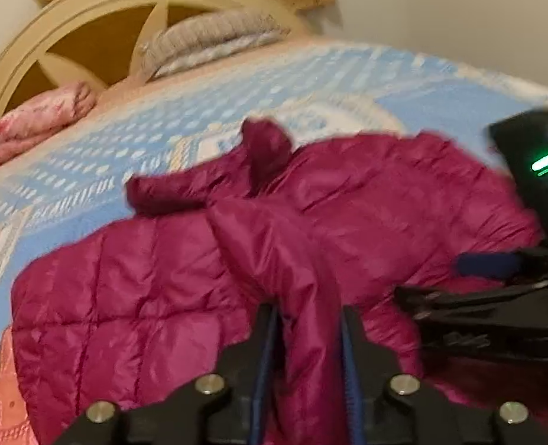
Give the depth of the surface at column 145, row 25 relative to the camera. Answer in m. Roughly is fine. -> approximately 1.4 m
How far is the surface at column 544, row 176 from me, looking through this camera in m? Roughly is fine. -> approximately 0.1 m
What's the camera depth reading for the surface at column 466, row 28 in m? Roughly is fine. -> approximately 1.4 m
